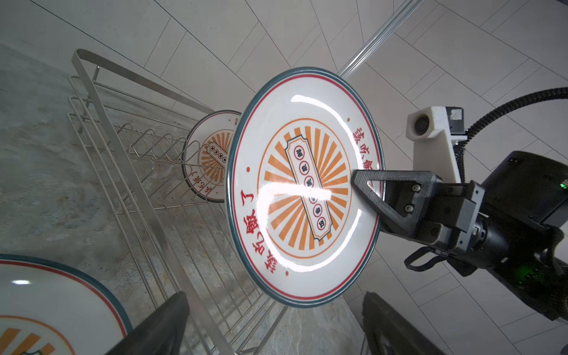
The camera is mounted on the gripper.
Q: How far does the surface at (240, 122) lie from the point of view of this shot? No need to be exact.
A: 5 in
Q: Along the viewing direction, how far away is the orange sunburst plate at (304, 184)? No need to be exact.
A: 7 in
Q: Depth difference? the surface at (403, 293) vs. the surface at (355, 228). No need to be exact.
A: 17 in
Q: I want to know how far the surface at (410, 33) is from the camera. No need to be exact.
A: 28 in
Q: What's the z-distance of the surface at (237, 195) from the camera? No need to be exact.
A: 5 in
Q: Find the depth of the surface at (487, 86). No need to be exact.
A: 24 in
